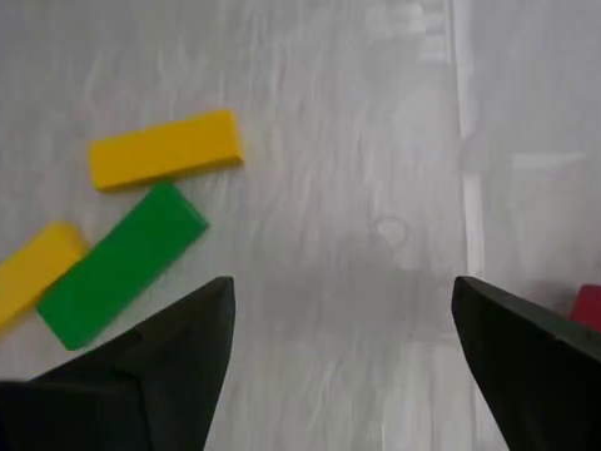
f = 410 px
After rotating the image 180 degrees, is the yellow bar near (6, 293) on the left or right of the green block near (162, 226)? right
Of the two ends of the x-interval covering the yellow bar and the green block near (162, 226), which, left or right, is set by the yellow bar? left
